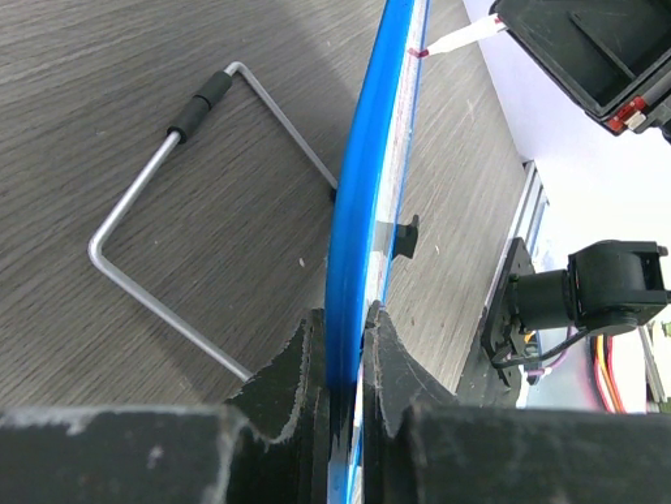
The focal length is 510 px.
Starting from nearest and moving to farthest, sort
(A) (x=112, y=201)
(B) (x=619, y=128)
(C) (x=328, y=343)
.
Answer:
1. (C) (x=328, y=343)
2. (A) (x=112, y=201)
3. (B) (x=619, y=128)

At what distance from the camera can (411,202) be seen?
42.4 cm

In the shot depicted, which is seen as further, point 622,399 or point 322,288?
point 622,399

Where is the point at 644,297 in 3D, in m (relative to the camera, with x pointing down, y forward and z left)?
(0.041, 0.452, -0.281)

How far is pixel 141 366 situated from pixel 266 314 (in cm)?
7.4

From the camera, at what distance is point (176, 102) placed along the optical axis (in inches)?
9.76

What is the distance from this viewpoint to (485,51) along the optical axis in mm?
692

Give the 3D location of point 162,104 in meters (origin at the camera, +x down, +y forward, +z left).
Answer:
(-0.068, 0.241, 0.080)

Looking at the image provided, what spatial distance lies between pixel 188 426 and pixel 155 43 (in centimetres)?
25.0

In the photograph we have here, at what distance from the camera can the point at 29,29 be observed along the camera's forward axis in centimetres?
19.8

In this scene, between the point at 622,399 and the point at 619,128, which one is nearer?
the point at 619,128

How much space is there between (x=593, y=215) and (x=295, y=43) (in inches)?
24.64

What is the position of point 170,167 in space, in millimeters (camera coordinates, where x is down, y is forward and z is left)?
(-39, 237, 76)

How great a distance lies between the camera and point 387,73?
0.097 meters

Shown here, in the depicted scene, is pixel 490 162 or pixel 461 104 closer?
pixel 461 104

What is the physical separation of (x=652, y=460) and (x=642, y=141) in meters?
0.787

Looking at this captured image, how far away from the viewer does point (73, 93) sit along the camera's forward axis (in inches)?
8.16

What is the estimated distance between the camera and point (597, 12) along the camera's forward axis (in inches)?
10.05

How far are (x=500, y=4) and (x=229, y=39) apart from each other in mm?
147

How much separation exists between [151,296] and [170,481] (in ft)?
0.642

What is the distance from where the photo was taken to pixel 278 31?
325 mm

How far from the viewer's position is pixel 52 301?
0.185 metres

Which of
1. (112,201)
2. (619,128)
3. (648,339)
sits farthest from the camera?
(648,339)
